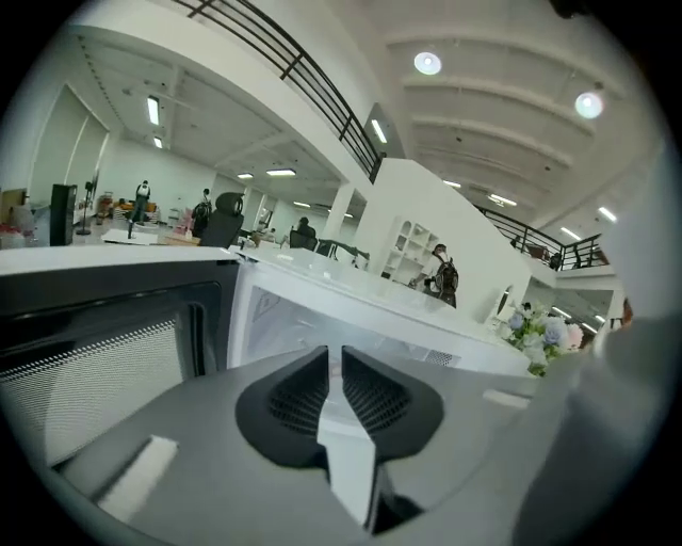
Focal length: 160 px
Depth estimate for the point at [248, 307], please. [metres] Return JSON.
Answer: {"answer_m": 0.179}
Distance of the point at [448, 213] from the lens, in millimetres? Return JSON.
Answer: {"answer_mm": 2631}
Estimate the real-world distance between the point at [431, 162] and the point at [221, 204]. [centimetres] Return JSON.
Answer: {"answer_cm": 473.0}
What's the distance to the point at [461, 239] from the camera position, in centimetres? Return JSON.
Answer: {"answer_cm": 264.1}
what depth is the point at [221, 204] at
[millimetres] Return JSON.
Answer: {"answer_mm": 916}
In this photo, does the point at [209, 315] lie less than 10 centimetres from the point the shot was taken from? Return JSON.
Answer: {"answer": false}
